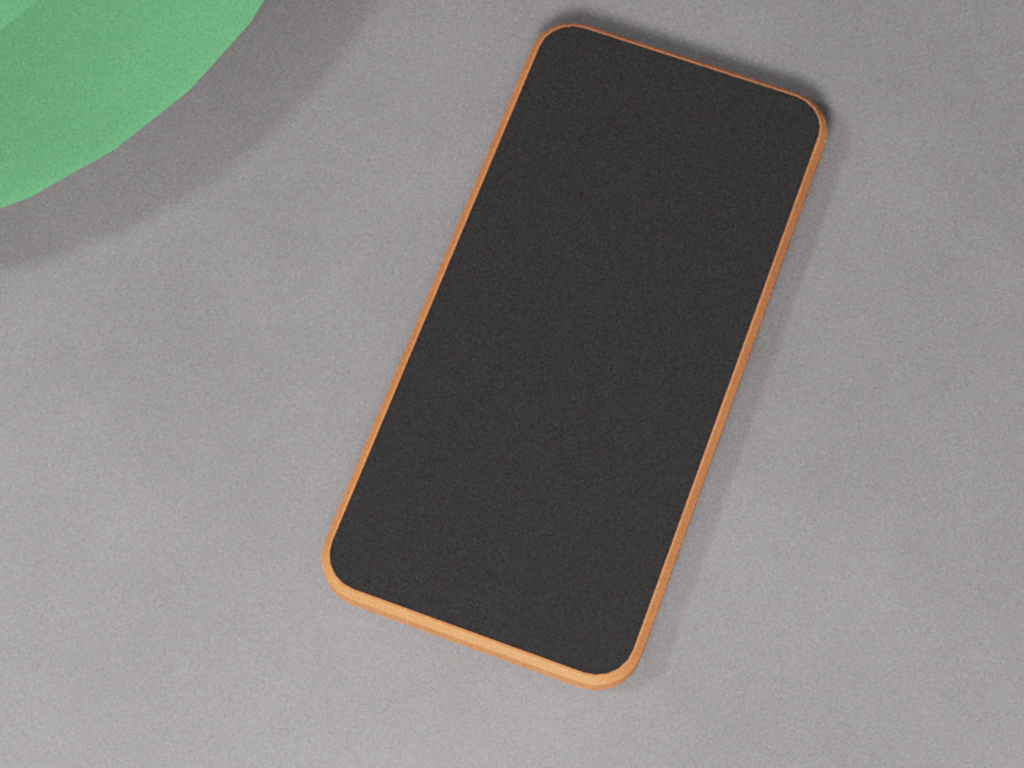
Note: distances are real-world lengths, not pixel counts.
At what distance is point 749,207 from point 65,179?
16.6 cm

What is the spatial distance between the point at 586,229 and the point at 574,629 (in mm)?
98

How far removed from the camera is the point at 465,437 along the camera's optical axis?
503mm

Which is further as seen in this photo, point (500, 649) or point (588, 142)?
point (588, 142)

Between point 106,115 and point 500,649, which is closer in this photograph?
point 500,649

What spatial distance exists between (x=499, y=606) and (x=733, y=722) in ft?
0.19

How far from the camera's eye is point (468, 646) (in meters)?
0.49

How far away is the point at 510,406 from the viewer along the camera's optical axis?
50.6 centimetres

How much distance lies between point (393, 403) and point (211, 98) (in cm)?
9.6

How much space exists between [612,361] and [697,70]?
80mm

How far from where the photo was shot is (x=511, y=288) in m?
0.52

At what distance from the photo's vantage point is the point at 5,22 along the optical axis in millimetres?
548

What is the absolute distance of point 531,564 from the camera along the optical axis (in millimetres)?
493

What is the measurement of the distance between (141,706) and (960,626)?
184 millimetres

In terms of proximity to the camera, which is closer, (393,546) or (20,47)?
(393,546)

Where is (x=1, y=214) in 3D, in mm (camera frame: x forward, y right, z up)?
(533, -124, 41)

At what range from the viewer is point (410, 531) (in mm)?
495

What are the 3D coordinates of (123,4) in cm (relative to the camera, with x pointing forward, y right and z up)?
(54.2, -9.6, 9.3)

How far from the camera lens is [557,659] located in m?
0.48

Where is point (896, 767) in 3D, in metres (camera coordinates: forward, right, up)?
(0.484, 0.085, -0.084)

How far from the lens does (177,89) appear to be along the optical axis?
20.47 inches
